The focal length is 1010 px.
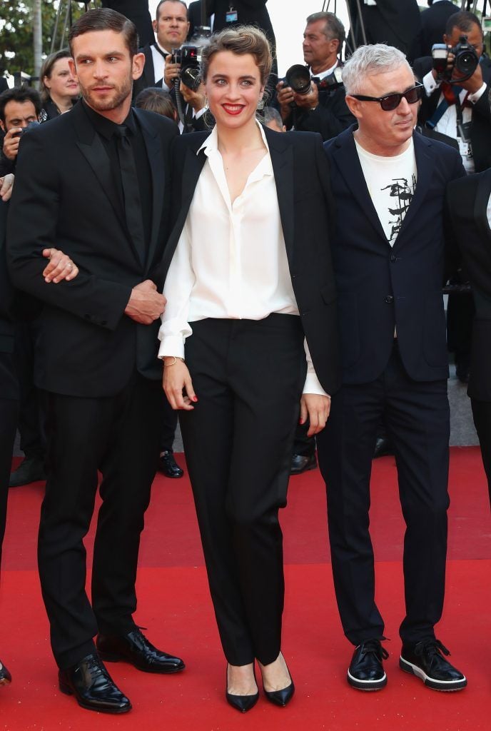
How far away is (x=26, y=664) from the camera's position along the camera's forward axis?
3.18 m

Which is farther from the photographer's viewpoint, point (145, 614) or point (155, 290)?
point (145, 614)

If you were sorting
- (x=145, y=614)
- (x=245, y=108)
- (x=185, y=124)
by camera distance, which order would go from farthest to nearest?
(x=185, y=124) → (x=145, y=614) → (x=245, y=108)

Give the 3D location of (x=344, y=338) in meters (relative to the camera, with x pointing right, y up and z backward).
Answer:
(0.30, 0.08, -3.03)

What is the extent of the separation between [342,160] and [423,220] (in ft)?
0.98

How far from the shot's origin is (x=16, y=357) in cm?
525

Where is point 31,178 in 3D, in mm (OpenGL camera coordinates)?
(-604, 526, -2834)

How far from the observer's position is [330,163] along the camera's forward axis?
3000mm

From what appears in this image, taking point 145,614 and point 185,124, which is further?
point 185,124

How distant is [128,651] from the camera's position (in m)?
3.18

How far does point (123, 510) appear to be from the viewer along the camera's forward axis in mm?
3088

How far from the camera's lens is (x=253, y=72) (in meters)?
2.80

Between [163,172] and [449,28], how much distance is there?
3.60 meters

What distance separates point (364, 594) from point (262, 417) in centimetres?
68

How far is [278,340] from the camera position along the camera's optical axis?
2.89 metres

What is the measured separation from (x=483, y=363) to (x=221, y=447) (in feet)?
2.60

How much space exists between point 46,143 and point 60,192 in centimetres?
14

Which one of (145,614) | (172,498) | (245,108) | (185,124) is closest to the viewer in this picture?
(245,108)

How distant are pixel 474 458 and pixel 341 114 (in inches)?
83.0

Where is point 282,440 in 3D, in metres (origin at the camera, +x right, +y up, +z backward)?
(0.10, -0.21, -2.86)

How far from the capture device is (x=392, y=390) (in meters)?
2.99

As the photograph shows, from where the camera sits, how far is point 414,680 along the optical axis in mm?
3020

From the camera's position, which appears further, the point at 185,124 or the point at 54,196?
the point at 185,124
